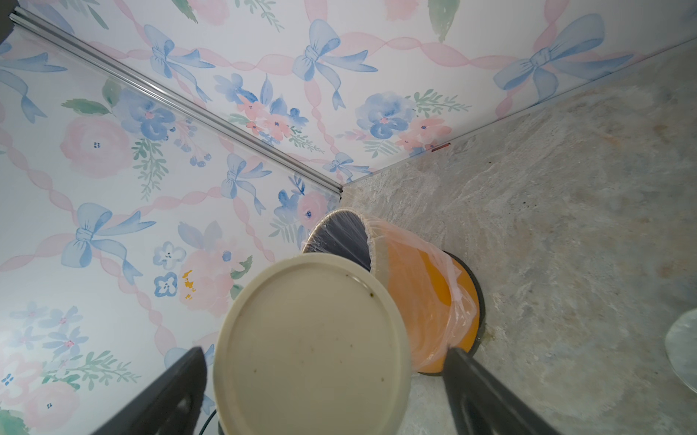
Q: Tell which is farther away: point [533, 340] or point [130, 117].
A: point [130, 117]
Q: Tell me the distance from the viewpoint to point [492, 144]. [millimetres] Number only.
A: 553
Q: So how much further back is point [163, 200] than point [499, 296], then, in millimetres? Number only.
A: 210
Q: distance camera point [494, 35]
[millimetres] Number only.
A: 435
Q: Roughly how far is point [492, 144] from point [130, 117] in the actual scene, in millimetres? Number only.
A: 908
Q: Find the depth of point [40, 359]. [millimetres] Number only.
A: 471
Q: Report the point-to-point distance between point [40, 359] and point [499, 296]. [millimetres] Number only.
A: 917
